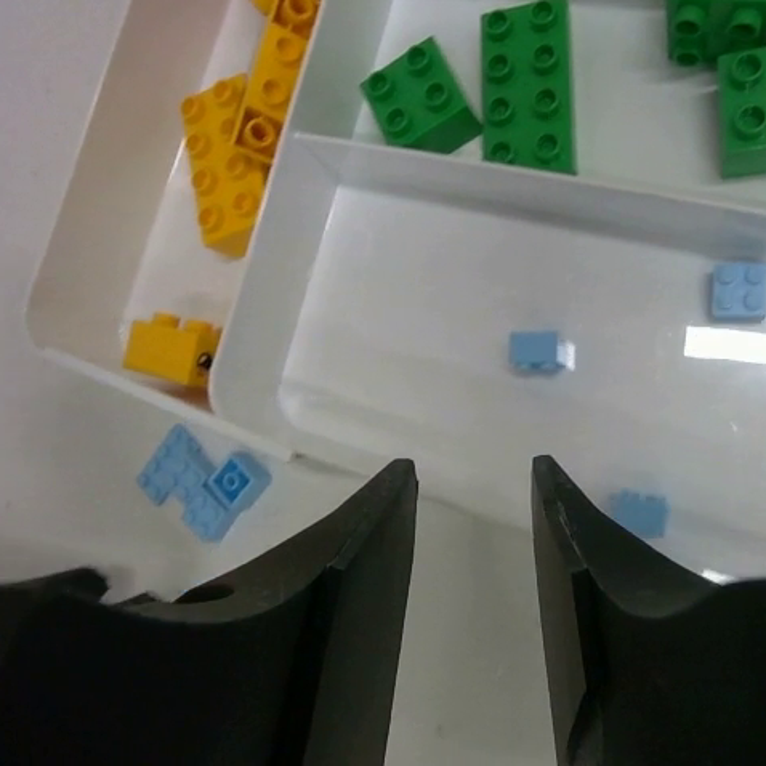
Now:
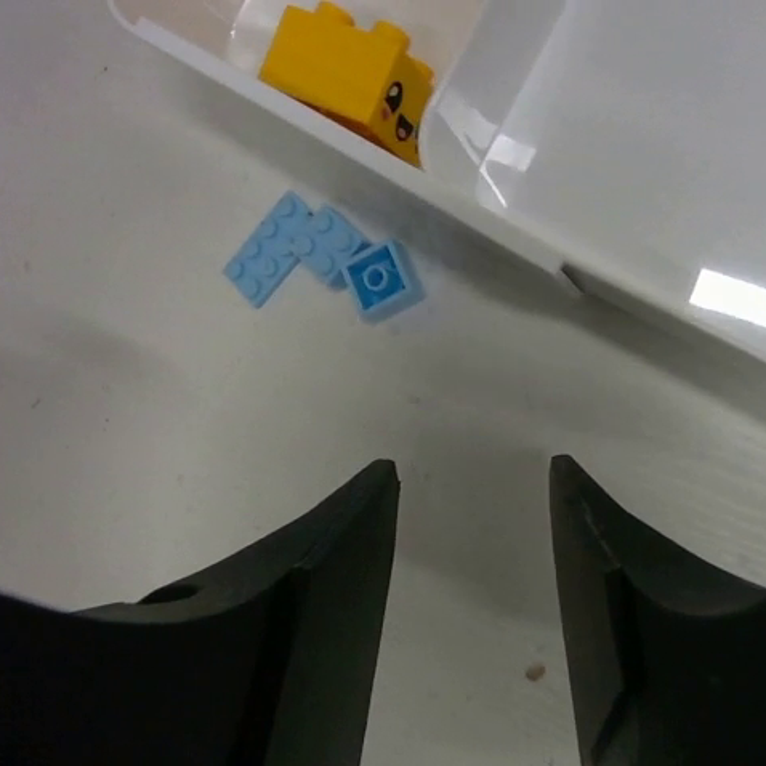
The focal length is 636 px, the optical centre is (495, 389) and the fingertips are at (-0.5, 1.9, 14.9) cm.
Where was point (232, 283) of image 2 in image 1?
[142, 489]
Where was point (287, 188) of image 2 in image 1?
[170, 422]
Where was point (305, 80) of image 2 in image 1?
[148, 364]
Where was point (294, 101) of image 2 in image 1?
[137, 383]
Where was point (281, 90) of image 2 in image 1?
[135, 374]
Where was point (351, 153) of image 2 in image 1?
[173, 409]
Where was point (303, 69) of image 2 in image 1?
[146, 358]
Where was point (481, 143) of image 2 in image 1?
[273, 371]
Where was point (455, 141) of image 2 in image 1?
[249, 379]
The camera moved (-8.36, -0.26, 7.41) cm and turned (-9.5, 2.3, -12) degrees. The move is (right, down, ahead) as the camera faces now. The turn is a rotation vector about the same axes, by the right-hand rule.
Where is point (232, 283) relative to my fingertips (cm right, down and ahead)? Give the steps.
In image 1: (142, 489)
Lens distortion: small
Without the rotation = (142, 489) rotated by (9.5, -2.3, 12) degrees = (107, 305)
Disparity in x = 107 - 232 = -125 px
Pixels from centre = 107 - 495 = -388 px
Depth = (focal length * move right - pixels from centre * move ahead) / disparity = (636 * (-8.36) - (-388) * 7.41) / (-125) = (-5316.96 - (-2875.08)) / (-125) = -2441.88 / (-125) = 19.5 cm
Right of the camera = (x - centre x) * depth / focal length = (232 - 495) * 19.5 / 636 = -8.1 cm
Down from the camera = (y - centre y) * depth / focal length = (283 - 389) * 19.5 / 636 = -3.2 cm
From the fingertips = (right, down, depth) - fingertips = (-8.1, -3.2, 19.5) - (-0.5, 1.9, 14.9) = (-7.6, -5.1, 4.6) cm
If I closed now, would that point be between the fingertips? no
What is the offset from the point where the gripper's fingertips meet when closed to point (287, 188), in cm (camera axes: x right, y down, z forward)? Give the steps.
In image 1: (170, 422)
Lens distortion: small
Without the rotation = (170, 422) rotated by (9.5, -2.3, 12) degrees = (144, 243)
Disparity in x = 144 - 287 = -143 px
Pixels from centre = 144 - 495 = -351 px
Depth = (focal length * move right - pixels from centre * move ahead) / disparity = (636 * (-8.36) - (-351) * 7.41) / (-143) = (-5316.96 - (-2600.91)) / (-143) = -2716.05 / (-143) = 19.0 cm
Right of the camera = (x - centre x) * depth / focal length = (287 - 495) * 19.0 / 636 = -6.2 cm
Down from the camera = (y - centre y) * depth / focal length = (188 - 389) * 19.0 / 636 = -6.0 cm
From the fingertips = (right, down, depth) - fingertips = (-6.2, -6.0, 19.0) - (-0.5, 1.9, 14.9) = (-5.7, -7.9, 4.1) cm
If I closed now, would that point be between the fingertips? no
